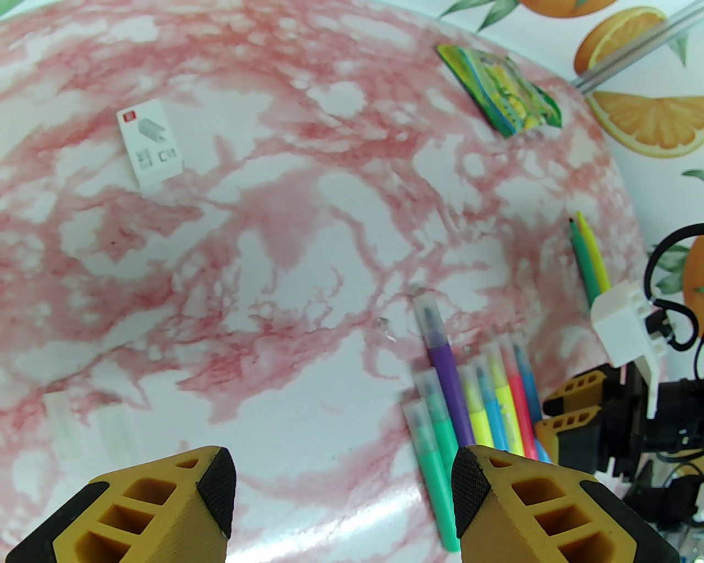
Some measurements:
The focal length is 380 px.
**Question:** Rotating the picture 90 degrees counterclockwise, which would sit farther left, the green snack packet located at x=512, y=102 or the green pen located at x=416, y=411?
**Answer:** the green snack packet

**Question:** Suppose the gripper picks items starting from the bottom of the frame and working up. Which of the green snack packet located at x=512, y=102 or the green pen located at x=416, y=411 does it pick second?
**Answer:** the green snack packet

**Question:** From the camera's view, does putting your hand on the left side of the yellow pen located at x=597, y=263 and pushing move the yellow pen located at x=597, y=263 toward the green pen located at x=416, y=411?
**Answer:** no

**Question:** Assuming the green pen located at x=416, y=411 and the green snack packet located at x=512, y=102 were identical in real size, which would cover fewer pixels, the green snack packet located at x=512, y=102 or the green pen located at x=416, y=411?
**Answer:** the green snack packet

